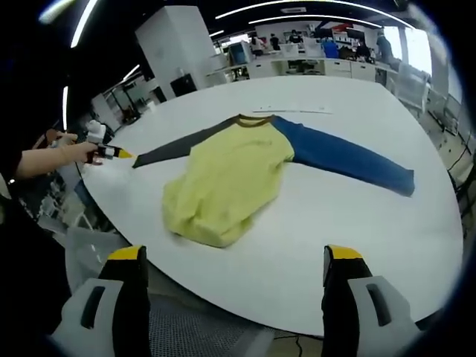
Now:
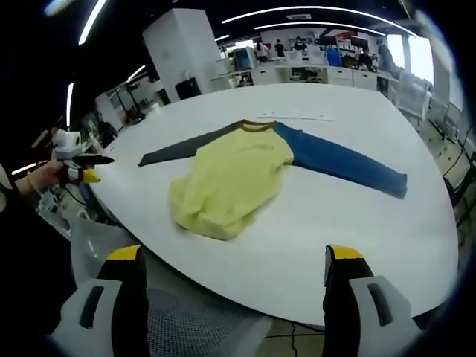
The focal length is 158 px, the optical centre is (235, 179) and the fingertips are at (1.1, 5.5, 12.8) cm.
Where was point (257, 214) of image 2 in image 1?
[256, 218]
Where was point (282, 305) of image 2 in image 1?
[281, 314]
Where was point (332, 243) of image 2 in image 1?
[330, 243]
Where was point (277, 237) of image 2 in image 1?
[277, 243]
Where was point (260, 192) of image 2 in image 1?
[258, 193]
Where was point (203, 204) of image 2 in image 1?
[198, 209]
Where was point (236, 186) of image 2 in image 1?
[232, 187]
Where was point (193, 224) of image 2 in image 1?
[188, 231]
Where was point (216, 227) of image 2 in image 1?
[211, 234]
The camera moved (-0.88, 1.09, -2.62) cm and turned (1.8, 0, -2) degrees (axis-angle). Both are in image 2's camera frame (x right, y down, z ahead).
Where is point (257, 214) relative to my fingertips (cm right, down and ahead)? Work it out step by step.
In image 1: (256, 218)
Lens distortion: small
Without the rotation = (256, 218) rotated by (-1.8, 0, 2) degrees = (255, 224)
Disparity in y = 224 − 214 = 10 px
Pixels from centre = 224 − 179 = 45 px
Depth = (focal length × move down − pixels from centre × move ahead) / disparity = (158 × 1.09 − 45 × (-2.62)) / 10 = (172.22 − (-117.9)) / 10 = 290.12 / 10 = 29.0 cm
Right of the camera ≈ 4.2 cm
Down from the camera ≈ 6.7 cm
From the fingertips = (right, down, depth) − fingertips = (4.2, 6.7, 29.0) − (1.1, 5.5, 12.8) = (3.1, 1.2, 16.2) cm
If I closed now, would that point be between the fingertips? no
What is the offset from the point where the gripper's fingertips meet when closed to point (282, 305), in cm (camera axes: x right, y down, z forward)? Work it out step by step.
In image 1: (281, 314)
Lens distortion: too large to triangulate
Depth by eye ≈ 16.2 cm
Right of the camera ≈ 6.8 cm
Down from the camera ≈ 17.8 cm
From the fingertips = (right, down, depth) − fingertips = (6.8, 17.8, 16.2) − (1.1, 5.5, 12.8) = (5.7, 12.3, 3.4) cm
If I closed now, would that point be between the fingertips? no
